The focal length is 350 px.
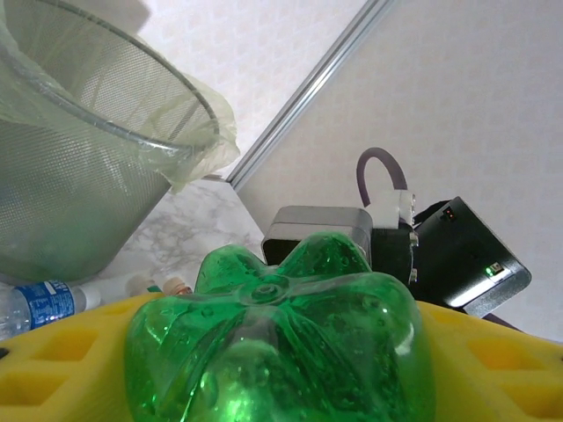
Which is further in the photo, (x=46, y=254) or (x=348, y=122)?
(x=348, y=122)

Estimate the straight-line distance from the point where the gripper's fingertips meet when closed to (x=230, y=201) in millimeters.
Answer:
846

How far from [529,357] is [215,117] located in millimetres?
455

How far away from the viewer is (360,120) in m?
0.840

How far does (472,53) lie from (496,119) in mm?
148

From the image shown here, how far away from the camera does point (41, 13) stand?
0.389 meters

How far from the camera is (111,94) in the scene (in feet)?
1.627

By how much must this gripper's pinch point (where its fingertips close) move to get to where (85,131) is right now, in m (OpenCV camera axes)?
(-0.172, -0.098, 0.205)

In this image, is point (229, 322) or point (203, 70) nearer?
point (229, 322)

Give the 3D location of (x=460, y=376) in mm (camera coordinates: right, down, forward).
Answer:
(33, 31, 63)

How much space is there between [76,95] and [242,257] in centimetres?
51.0

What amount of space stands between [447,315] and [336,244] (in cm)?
3.1

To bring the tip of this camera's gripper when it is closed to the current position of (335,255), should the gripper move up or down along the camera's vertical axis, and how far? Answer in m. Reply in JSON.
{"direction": "up", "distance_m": 0.018}

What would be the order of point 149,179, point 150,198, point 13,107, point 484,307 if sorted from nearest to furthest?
point 484,307, point 13,107, point 149,179, point 150,198

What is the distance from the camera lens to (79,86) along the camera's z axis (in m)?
0.476

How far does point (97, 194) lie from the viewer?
13.91 inches

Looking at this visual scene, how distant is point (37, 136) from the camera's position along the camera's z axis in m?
0.308

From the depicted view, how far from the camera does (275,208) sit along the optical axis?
0.983 m

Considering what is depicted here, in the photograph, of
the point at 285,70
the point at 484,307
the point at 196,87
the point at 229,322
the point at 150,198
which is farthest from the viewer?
the point at 285,70

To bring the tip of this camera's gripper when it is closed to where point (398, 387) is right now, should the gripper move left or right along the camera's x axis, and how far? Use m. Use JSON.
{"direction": "right", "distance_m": 0.019}

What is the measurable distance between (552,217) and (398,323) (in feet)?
2.406

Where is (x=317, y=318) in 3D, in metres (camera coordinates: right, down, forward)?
(0.007, 0.020, 0.062)

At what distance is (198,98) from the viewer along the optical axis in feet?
1.616

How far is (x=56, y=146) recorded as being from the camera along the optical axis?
0.312 m

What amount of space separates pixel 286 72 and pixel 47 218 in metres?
0.633

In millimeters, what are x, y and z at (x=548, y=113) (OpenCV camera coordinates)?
(491, -175, 624)
